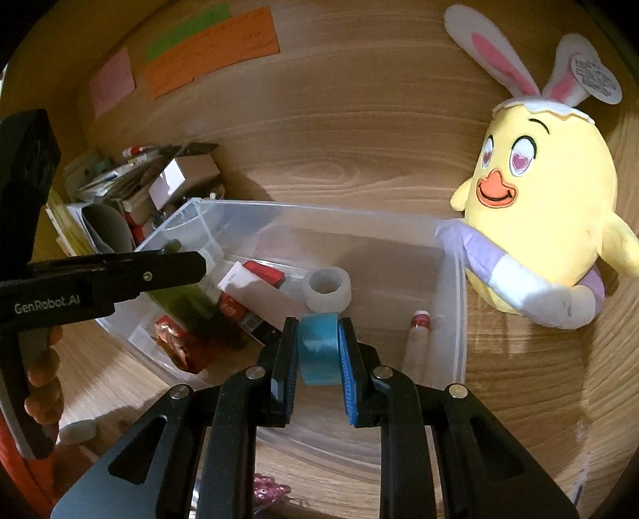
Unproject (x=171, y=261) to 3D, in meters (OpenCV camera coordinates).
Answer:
(-0.079, -0.002, 0.120)

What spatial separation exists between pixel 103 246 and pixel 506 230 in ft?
1.370

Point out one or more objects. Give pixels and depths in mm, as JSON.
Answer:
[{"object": "brownish packet", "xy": [175, 335], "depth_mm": 168}, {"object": "small red-capped tube", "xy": [419, 323], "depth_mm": 168}]

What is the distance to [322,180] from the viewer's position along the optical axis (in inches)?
11.26

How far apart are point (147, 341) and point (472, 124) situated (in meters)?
0.394

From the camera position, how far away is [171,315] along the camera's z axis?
0.517ft

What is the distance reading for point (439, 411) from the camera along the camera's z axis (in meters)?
0.062

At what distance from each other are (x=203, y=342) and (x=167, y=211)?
0.611 ft

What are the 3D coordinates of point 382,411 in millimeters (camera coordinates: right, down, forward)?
(21, 45, 65)

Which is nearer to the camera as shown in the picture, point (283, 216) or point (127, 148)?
point (283, 216)

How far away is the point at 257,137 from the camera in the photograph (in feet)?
0.870

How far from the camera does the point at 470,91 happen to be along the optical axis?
0.528 ft

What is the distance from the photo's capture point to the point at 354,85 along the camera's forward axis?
19.8cm

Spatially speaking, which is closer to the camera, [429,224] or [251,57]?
[429,224]

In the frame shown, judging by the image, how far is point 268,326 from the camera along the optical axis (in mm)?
190

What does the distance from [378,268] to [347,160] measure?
0.132 metres

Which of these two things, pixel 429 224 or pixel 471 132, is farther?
pixel 471 132

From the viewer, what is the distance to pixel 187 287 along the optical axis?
0.536ft
